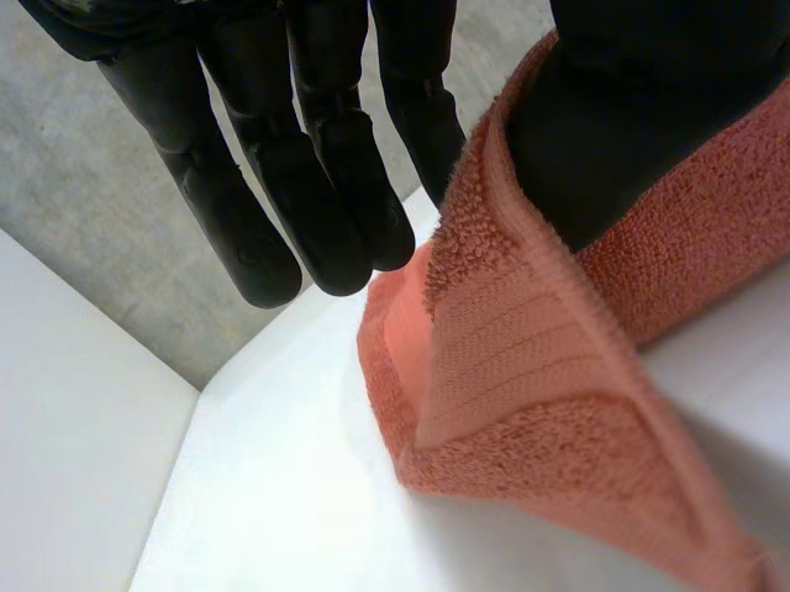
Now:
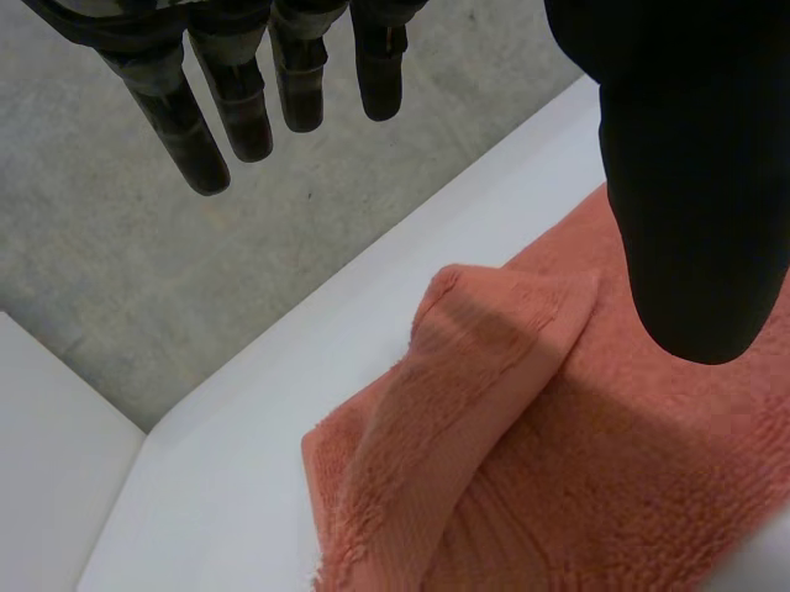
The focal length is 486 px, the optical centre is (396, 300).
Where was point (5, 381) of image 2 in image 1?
[74, 343]
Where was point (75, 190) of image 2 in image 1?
[119, 163]
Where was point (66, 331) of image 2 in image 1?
[120, 298]
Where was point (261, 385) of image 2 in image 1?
[304, 338]
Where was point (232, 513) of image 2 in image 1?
[289, 445]
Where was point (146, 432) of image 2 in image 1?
[200, 389]
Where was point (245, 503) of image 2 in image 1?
[300, 436]
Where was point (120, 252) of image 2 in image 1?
[164, 221]
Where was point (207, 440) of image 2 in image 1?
[259, 390]
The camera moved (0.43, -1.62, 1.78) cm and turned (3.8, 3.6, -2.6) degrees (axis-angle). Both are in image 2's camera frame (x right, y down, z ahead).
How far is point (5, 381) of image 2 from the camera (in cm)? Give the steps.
In image 1: (74, 343)
Lens distortion: small
Corrected for the turn = (74, 343) rotated by (-3.8, -3.6, 2.6) degrees = (23, 362)
Disparity in y = 362 - 381 = -19 px
Pixels from centre = 362 - 300 = 62 px
Depth = (focal length * move down - pixels from centre * move ahead) / disparity = (486 * (-1.62) - 62 * 1.78) / (-19) = (-787.32 - 110.36) / (-19) = -897.68 / (-19) = 47.2 cm
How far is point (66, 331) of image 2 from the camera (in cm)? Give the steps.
In image 1: (120, 298)
Lens distortion: small
Corrected for the turn = (120, 298) rotated by (-3.8, -3.6, 2.6) degrees = (77, 317)
Disparity in y = 317 - 331 = -14 px
Pixels from centre = 317 - 300 = 17 px
Depth = (focal length * move down - pixels from centre * move ahead) / disparity = (486 * (-1.62) - 17 * 1.78) / (-14) = (-787.32 - 30.26) / (-14) = -817.58 / (-14) = 58.4 cm
